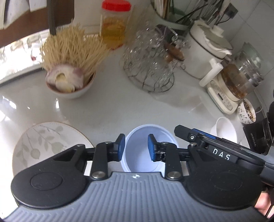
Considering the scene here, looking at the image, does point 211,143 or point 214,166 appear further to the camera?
point 211,143

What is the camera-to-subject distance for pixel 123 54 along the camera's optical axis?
40.5 cm

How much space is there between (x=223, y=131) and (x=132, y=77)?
0.35 meters

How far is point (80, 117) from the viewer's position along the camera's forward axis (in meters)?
0.27

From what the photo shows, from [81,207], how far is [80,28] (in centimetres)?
32.5

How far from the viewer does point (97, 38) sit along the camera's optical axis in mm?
267

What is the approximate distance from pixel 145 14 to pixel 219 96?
0.40m

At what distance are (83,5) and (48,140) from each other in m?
0.40

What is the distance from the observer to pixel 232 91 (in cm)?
39.3

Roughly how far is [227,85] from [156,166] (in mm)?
403

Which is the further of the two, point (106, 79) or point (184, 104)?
point (184, 104)

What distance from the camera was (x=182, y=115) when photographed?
35.1 centimetres

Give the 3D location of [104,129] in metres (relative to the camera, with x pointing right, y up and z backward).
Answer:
(-0.070, -0.048, -0.276)

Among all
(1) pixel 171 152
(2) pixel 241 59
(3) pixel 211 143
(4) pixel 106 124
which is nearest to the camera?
(1) pixel 171 152

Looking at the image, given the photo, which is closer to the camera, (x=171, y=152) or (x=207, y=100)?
(x=171, y=152)

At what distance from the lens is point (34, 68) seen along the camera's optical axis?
0.901 feet

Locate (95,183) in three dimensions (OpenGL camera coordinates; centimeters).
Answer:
(-2.0, -3.7, -5.2)

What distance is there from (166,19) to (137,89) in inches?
10.60

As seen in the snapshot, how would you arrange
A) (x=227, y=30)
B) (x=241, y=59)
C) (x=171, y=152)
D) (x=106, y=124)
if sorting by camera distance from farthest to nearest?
(x=227, y=30), (x=241, y=59), (x=106, y=124), (x=171, y=152)

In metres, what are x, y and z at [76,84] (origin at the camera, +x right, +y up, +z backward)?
(-0.112, 0.043, -0.217)

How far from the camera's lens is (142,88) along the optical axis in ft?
1.16

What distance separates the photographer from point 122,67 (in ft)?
1.23

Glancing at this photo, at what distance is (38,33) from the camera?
0.792ft
